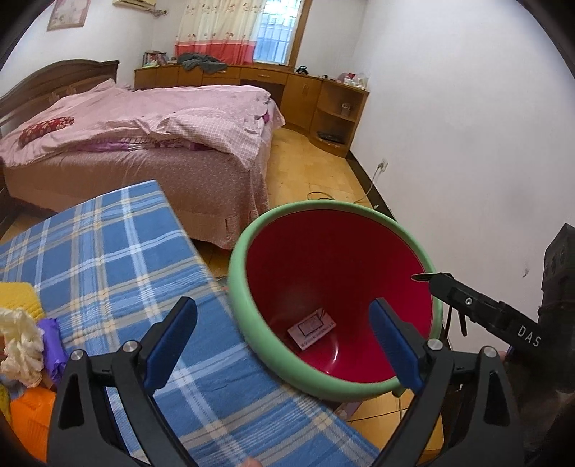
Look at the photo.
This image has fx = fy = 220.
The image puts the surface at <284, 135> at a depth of 8.0 ft.
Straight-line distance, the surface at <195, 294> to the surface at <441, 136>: 4.2 ft.
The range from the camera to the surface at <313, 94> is 7.4 ft.
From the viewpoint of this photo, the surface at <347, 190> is 5.5 ft away.
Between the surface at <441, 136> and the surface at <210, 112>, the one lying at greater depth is the surface at <441, 136>.
